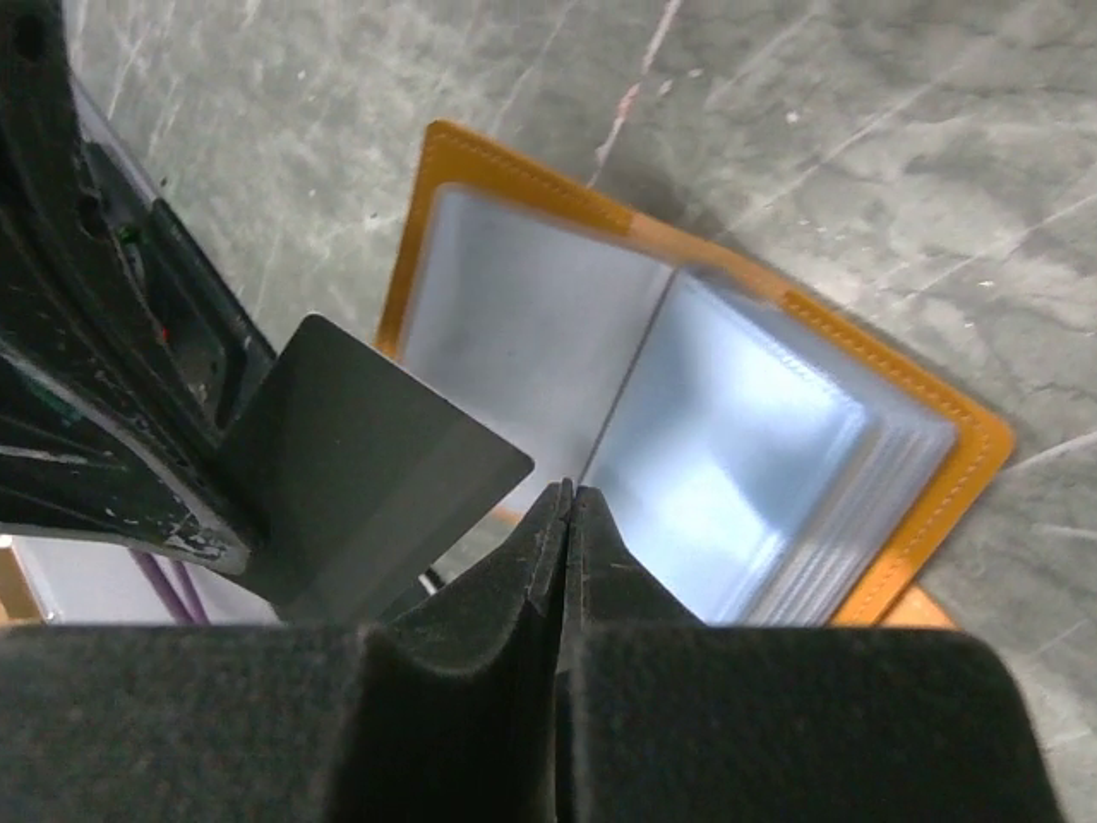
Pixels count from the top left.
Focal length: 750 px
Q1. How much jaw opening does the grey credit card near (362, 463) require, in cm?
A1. That'd be about 5.2 cm.

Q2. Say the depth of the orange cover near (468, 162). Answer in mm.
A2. The orange cover near (468, 162) sits about 186 mm away.

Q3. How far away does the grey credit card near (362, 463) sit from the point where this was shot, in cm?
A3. 15.7 cm from the camera.

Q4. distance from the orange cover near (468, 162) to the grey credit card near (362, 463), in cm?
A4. About 8.1 cm.

